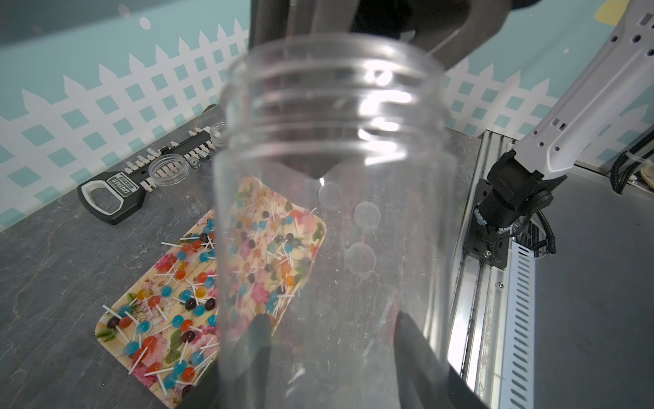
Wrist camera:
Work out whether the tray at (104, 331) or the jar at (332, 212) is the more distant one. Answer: The tray
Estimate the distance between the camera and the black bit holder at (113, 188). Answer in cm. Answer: 44.6 cm
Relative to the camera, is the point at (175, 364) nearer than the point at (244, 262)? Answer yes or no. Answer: No
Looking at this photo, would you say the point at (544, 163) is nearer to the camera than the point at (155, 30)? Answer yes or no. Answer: Yes
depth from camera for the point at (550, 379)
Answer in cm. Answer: 30.2 cm
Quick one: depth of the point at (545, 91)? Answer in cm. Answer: 53.8 cm
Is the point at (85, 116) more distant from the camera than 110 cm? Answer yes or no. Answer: No
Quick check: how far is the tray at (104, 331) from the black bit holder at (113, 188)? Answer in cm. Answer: 26.4 cm
